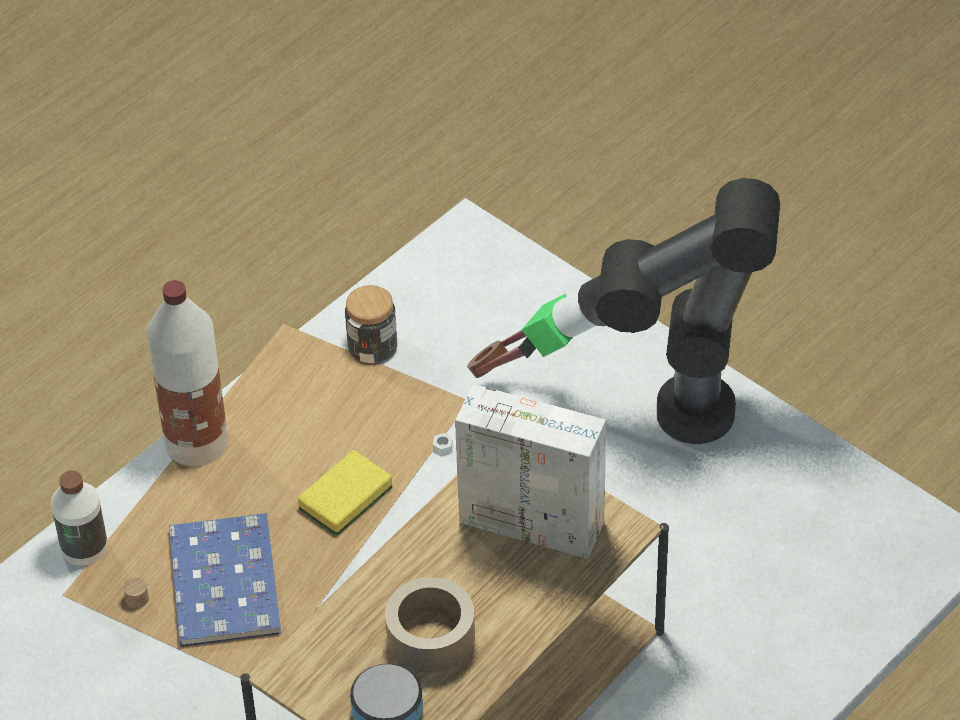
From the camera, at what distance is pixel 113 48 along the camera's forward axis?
5894mm

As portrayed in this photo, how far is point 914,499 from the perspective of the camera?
3865 mm

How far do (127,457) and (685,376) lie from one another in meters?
1.591

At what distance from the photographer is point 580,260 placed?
5.465 meters

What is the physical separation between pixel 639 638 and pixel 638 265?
484 mm

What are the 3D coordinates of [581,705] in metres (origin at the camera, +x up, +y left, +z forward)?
(-0.440, -0.129, 3.642)

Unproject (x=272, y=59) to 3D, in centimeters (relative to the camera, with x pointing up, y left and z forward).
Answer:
(61.6, 42.6, 586.1)

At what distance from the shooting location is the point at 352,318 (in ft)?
13.088

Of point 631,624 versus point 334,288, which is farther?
point 334,288

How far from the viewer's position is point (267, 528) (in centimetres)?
383.6

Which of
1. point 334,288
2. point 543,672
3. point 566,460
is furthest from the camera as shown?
point 334,288

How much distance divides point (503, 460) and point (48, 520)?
5.955 ft

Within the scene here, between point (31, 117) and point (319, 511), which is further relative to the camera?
point (31, 117)

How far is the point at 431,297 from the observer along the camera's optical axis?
4131mm

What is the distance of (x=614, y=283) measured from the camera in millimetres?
3679

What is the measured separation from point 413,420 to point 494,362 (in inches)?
6.62

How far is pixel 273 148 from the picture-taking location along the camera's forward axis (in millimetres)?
5687
